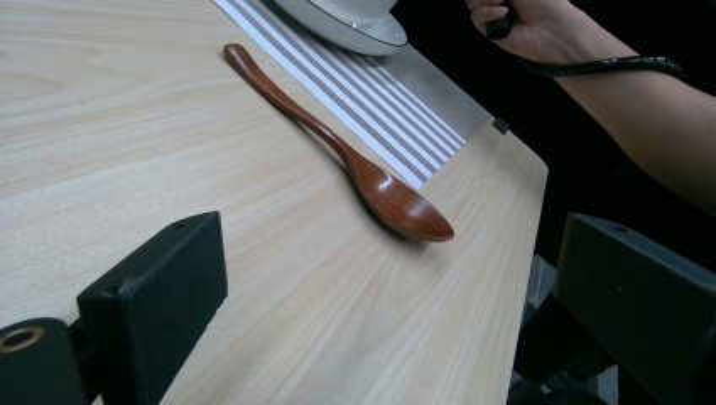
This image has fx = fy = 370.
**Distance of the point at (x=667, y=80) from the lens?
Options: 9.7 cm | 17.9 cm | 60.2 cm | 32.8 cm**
32.8 cm

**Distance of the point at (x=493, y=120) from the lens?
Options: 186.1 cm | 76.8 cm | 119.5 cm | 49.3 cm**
49.3 cm

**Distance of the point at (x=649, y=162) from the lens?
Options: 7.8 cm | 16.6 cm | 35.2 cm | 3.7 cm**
35.2 cm

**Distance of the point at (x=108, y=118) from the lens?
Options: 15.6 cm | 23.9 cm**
15.6 cm

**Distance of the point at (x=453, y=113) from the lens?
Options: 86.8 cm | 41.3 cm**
41.3 cm

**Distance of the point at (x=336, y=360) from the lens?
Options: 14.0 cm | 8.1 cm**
14.0 cm

